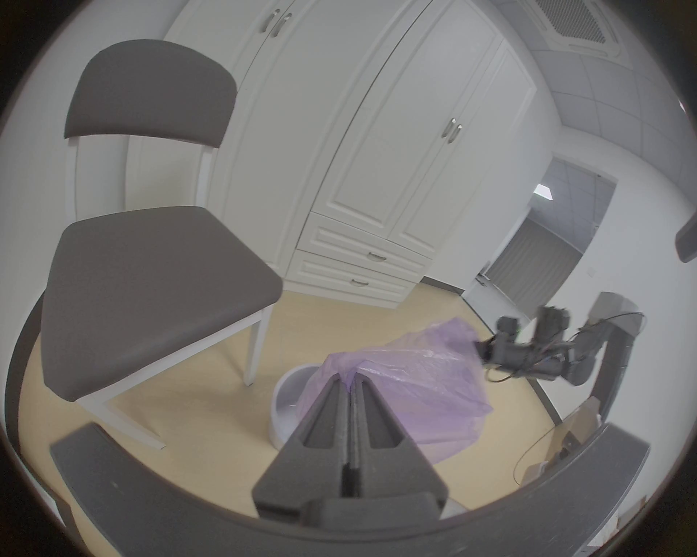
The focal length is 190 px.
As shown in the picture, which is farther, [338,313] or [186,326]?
[338,313]

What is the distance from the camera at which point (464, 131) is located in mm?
632

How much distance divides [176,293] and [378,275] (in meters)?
0.947

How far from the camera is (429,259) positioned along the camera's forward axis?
1078mm

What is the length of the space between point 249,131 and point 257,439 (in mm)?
956

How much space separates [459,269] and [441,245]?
1.353 metres

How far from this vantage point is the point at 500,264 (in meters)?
5.525

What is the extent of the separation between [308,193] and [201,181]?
389mm

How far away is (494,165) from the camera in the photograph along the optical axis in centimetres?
77.4

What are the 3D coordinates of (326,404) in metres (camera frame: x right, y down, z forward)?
(-0.008, 0.048, 0.064)

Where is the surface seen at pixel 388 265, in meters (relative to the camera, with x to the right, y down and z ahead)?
(0.219, -0.079, 1.018)

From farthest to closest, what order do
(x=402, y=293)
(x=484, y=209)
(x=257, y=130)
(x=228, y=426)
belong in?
(x=484, y=209) → (x=402, y=293) → (x=257, y=130) → (x=228, y=426)

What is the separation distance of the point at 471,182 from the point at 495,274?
21.836 feet

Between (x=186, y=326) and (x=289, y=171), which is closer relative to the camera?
(x=186, y=326)

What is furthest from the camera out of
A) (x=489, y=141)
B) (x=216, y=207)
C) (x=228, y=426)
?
(x=489, y=141)

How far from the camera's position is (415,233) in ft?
3.079

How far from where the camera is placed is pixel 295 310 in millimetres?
891

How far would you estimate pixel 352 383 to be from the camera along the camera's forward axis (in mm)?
80

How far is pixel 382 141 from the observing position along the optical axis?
61.9 cm

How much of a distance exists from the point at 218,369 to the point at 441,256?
206.1 centimetres

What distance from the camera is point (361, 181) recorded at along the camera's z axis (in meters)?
0.706

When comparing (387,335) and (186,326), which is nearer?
(186,326)

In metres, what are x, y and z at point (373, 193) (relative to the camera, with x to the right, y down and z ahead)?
(0.107, -0.367, 0.751)
